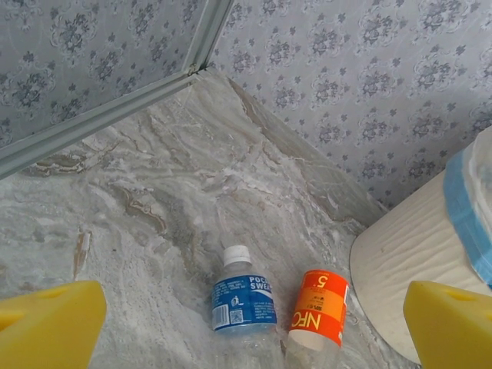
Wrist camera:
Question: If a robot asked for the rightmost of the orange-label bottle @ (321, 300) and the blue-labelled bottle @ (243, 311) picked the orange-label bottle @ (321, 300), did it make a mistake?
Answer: No.

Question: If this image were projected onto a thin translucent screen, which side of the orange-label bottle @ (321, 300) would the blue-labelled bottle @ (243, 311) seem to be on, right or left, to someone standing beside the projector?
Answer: Left.

